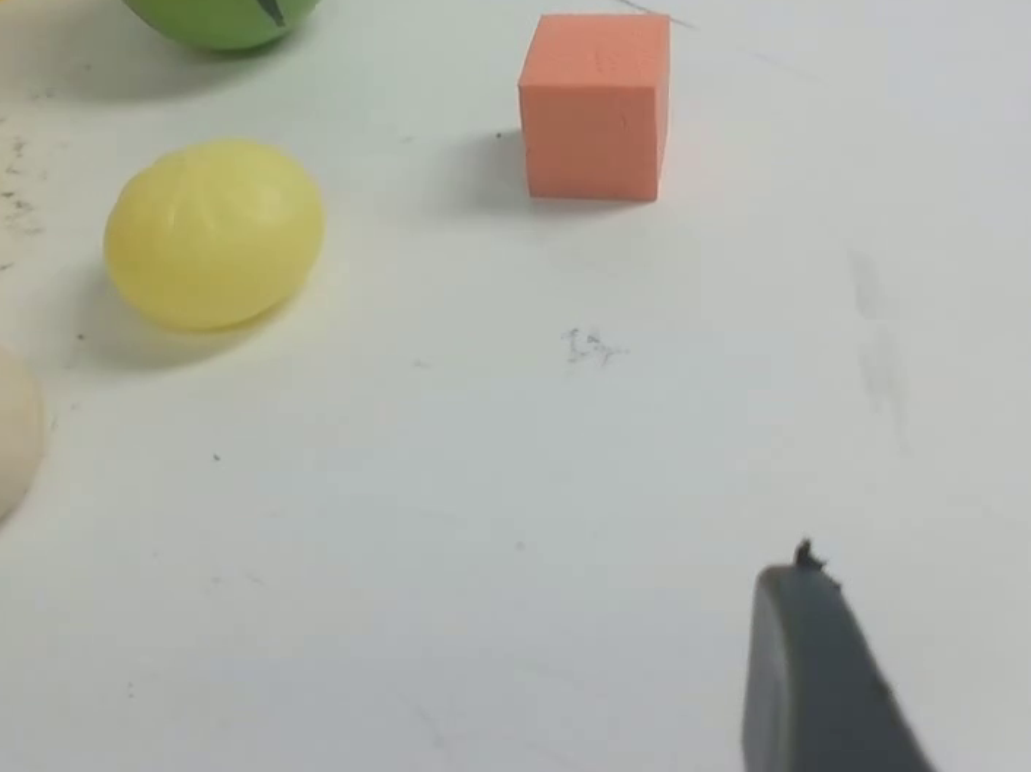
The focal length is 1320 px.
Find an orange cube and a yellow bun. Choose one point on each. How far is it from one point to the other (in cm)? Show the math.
Orange cube: pixel (595, 76), depth ≈ 31.7 cm
Yellow bun: pixel (218, 215), depth ≈ 30.5 cm
Gap in the image plane ≈ 9.5 cm
Depth gap = 31.7 - 30.5 = 1.2 cm
Straight-line distance = √(gap in the image plane² + depth gap²) = √(9.5² + 1.2²) = 9.6 cm
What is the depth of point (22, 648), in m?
0.268
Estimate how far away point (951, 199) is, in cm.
32.0
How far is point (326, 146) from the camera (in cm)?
37.8
